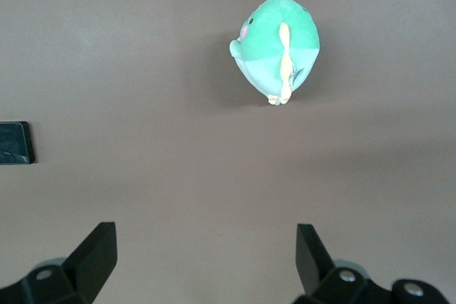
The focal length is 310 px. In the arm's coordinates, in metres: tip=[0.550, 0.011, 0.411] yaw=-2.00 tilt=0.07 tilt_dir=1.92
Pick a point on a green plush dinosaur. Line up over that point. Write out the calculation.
Green plush dinosaur: pixel (279, 48)
Spot straight below the gripper: (232, 115)
Gap right in the image ≈ 0.064 m
Gap up in the image ≈ 0.110 m
Image right, in the arm's axes = (cos(yaw), sin(yaw)) = (cos(-2.00), sin(-2.00)) = (-0.416, -0.909)
Image up, in the arm's axes = (-sin(yaw), cos(yaw)) = (0.909, -0.416)
Move = gap right · image right + gap up · image up = 0.064 · (-0.416, -0.909) + 0.110 · (0.909, -0.416) = (0.073, -0.104) m
Goal = tip + move = (0.550, 0.011) + (0.073, -0.104) = (0.623, -0.093) m
Length of the move = √(0.073² + (-0.104)²) = 0.127 m
Already lined up (within 0.02 m)? 0.127 ≥ 0.02, so no
